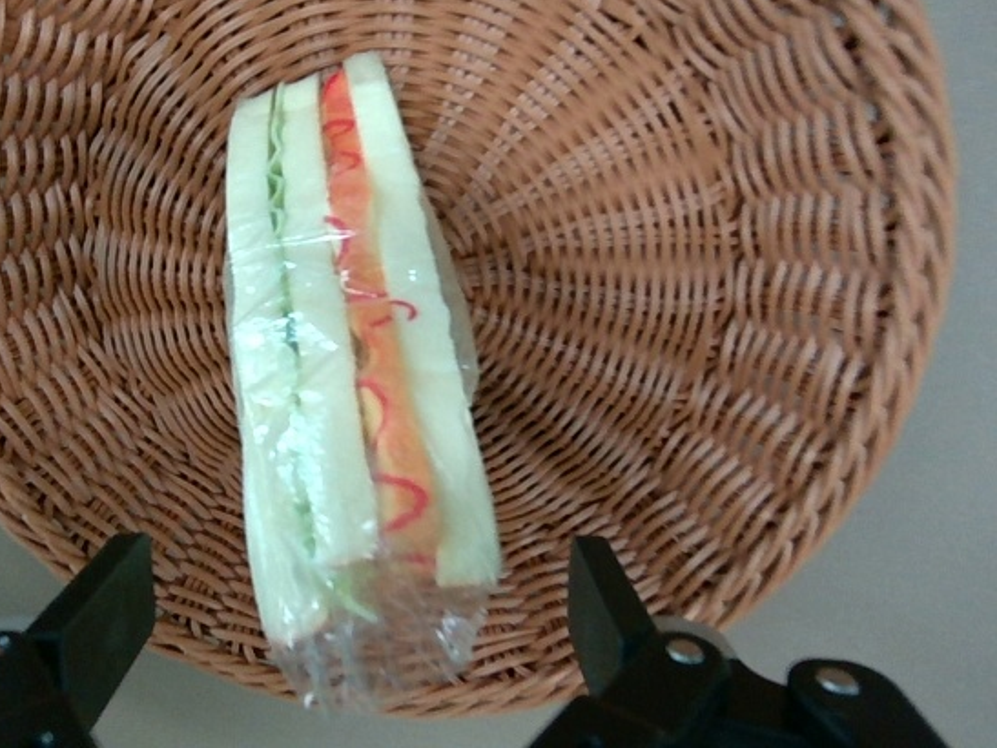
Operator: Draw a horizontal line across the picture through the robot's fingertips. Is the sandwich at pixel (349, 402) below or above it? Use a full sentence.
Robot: The sandwich at pixel (349, 402) appears above the robot's fingertips in the picture.
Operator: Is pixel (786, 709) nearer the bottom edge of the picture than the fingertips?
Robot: Yes.
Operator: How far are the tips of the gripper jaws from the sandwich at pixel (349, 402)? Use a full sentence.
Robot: Measured from the fingertips, the sandwich at pixel (349, 402) is 3.9 cm away.
